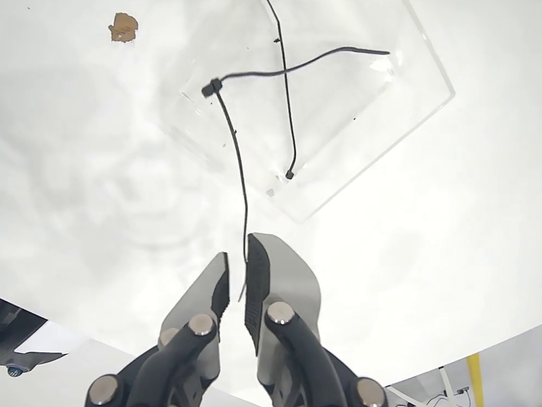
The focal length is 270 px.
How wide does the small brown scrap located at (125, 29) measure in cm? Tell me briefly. Approximately 1.3 centimeters.
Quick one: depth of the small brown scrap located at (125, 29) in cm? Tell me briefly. The small brown scrap located at (125, 29) sits about 12.1 centimeters away.
